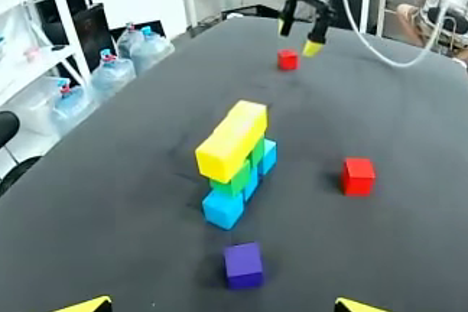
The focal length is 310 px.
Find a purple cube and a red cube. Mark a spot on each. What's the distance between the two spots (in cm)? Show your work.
Purple cube: pixel (241, 257), depth ≈ 26.0 cm
Red cube: pixel (357, 169), depth ≈ 31.3 cm
Offset in the image plane ≈ 15.6 cm
Depth offset = 31.3 − 26.0 = 5.3 cm
Straight-line distance = √(offset in the image plane² + depth offset²) = √(15.6² + 5.3²) = 16.5 cm
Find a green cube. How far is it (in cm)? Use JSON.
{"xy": [231, 188], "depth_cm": 28.9}
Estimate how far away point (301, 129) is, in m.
0.415
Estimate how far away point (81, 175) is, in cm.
39.9
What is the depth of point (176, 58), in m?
0.629
